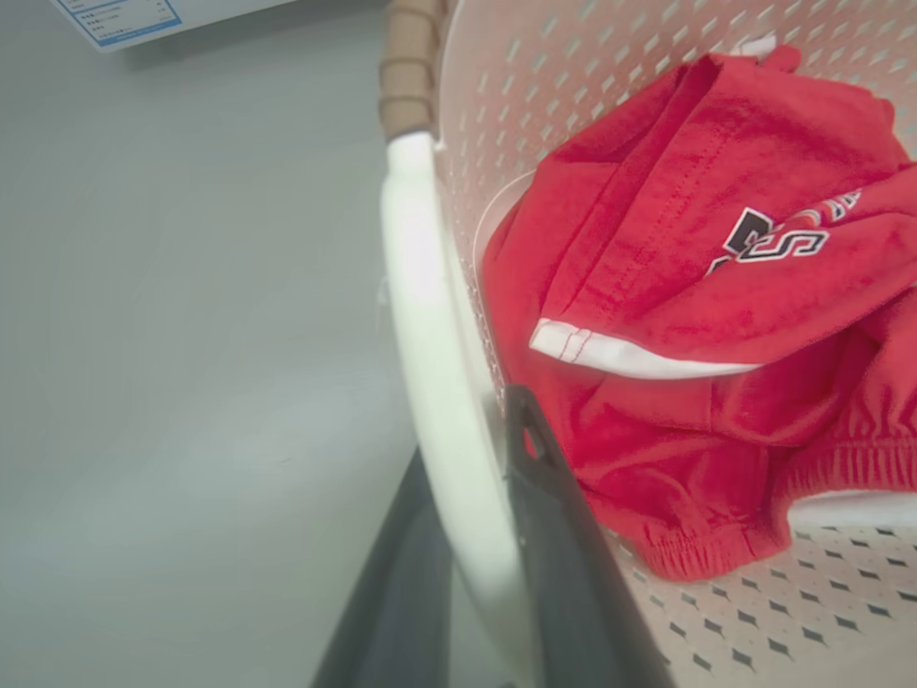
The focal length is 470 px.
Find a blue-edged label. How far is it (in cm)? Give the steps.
Pixel: (107, 27)
Opposite edges: (77, 23), (181, 23)
Size in pixels = 181 - 77 = 104 px
True size: about 7.6 cm
Depth = focal length * true size / size in pixels = 470 * 7.6 / 104 = 34.3 cm
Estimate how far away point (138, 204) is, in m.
0.383
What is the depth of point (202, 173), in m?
0.392
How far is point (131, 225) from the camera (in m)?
0.381
